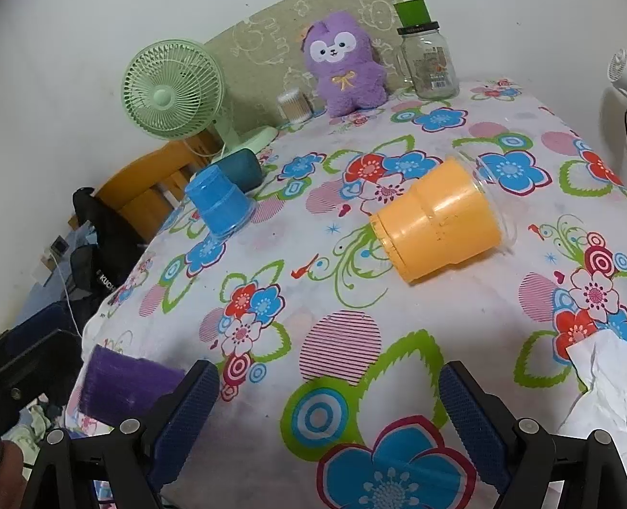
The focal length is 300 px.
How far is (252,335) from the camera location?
235 mm

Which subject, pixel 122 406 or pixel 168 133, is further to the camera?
pixel 168 133

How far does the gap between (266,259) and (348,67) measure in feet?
1.322

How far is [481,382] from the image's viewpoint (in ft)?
0.437

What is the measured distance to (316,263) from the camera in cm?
26.3

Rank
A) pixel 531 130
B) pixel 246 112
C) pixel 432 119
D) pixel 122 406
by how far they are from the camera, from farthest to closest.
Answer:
pixel 246 112
pixel 432 119
pixel 531 130
pixel 122 406

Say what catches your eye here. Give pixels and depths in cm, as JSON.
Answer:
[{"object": "orange cup", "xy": [441, 219], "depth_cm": 16.1}, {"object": "table", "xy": [427, 339], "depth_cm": 16.8}]

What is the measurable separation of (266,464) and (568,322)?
0.210 m

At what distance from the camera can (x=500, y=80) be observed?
1.378 feet

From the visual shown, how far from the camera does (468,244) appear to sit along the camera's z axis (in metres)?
0.164

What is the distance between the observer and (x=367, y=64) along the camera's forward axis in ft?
1.528

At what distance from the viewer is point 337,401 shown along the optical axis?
0.542 feet

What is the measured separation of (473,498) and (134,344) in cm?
37.6

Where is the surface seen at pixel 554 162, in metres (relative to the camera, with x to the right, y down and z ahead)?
(0.246, -0.105, 0.221)

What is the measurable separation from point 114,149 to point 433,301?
1.058 meters

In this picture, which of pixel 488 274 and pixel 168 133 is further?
pixel 168 133

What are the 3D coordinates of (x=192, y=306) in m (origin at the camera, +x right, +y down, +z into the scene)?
(-0.134, 0.055, 0.305)

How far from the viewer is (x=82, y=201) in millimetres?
845
